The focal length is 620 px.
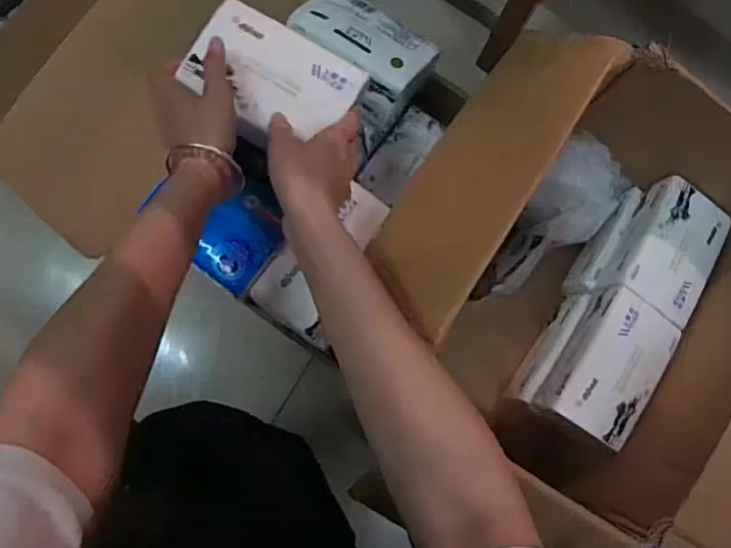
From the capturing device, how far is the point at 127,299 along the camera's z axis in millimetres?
308

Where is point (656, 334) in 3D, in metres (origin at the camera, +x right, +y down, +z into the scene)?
(0.288, 0.061, 0.559)

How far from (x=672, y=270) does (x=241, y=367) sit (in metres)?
0.470

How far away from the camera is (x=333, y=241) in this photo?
38.9cm

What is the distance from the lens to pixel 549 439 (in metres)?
0.625

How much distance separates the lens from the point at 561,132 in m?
0.453

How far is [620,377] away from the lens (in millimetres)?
549

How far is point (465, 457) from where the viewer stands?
12.01 inches

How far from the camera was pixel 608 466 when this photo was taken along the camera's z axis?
538 millimetres

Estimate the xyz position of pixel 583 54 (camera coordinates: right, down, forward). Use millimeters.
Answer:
(189, -190, 487)

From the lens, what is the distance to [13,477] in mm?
217

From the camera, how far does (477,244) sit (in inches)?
17.36

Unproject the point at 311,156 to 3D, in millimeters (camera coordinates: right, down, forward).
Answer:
(-37, -81, 416)

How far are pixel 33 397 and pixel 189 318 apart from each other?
0.440 metres

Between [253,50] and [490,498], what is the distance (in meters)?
0.375
